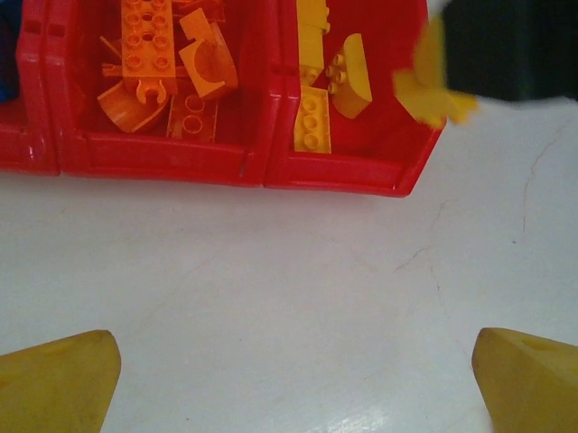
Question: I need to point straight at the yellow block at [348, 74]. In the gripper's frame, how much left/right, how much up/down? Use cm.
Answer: 4.4 cm to the right, 5.1 cm up.

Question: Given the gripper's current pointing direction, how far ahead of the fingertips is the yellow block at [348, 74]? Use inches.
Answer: 9.3 in.

